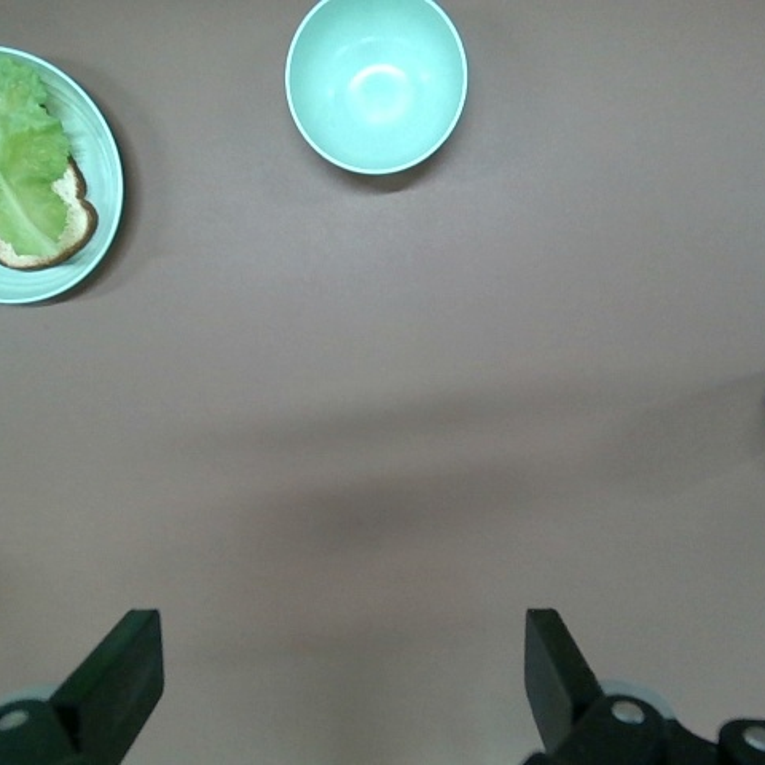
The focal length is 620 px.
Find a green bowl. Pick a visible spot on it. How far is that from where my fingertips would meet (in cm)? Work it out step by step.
Where the fingertips would meet: at (345, 622), depth: about 16.4 cm
Green bowl: at (376, 67), depth: about 49.4 cm
Forward = object depth - fingertip depth = 49.4 - 16.4 = 33.0 cm
Right of the fingertips: about 0.4 cm
Down from the fingertips: about -32.1 cm
Total distance = sqrt(forward^2 + right^2 + down^2) = sqrt(33.0^2 + 0.4^2 + (-32.1)^2) = 46.0 cm
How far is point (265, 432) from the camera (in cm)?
55.6
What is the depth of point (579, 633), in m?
0.591
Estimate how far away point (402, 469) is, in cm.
56.2
